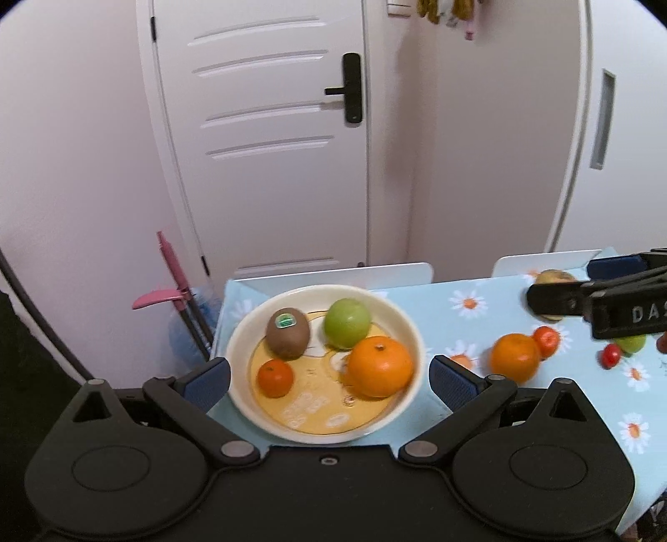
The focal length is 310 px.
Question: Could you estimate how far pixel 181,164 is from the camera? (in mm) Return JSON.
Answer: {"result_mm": 1076}

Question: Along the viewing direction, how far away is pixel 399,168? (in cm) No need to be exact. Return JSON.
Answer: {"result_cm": 119}

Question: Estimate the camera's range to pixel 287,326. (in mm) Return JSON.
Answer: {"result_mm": 320}

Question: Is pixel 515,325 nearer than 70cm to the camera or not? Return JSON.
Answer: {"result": true}

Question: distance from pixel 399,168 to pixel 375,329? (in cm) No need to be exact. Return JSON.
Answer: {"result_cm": 102}

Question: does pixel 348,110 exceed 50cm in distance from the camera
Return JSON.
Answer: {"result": true}

